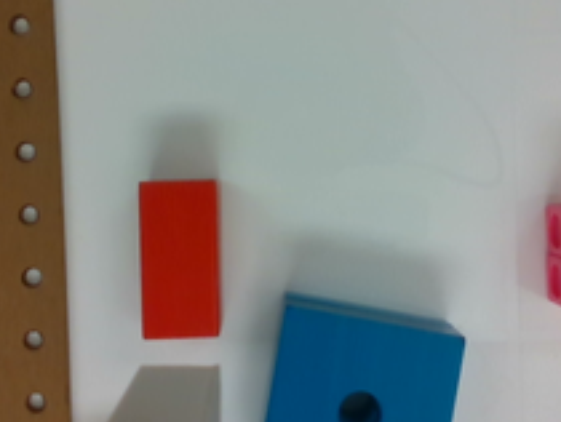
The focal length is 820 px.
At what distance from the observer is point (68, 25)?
0.324 meters

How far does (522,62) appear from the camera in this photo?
329mm

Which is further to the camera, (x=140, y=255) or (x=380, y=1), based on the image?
(x=380, y=1)

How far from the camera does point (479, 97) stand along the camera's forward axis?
32.9 centimetres

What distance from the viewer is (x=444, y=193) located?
331 millimetres

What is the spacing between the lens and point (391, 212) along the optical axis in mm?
331

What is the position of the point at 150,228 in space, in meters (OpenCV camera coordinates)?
(-0.048, 0.006, 0.300)

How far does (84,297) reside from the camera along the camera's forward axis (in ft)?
1.081

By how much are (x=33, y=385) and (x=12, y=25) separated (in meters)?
0.144

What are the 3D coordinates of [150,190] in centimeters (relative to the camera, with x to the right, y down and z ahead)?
(-4.8, -0.7, 29.9)

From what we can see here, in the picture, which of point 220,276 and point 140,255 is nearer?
point 140,255

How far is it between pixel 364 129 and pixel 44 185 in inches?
5.13

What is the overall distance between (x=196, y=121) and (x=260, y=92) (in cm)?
2.8

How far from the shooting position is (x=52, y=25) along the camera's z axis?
322 mm

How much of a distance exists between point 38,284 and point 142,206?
6.2cm

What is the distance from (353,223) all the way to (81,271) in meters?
0.111

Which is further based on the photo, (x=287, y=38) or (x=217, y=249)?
(x=287, y=38)

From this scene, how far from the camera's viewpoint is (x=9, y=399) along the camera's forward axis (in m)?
0.330

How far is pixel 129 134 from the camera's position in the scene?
326mm

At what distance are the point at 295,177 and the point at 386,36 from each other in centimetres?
6.7

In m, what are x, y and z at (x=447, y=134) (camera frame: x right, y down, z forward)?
(0.067, -0.031, 0.330)
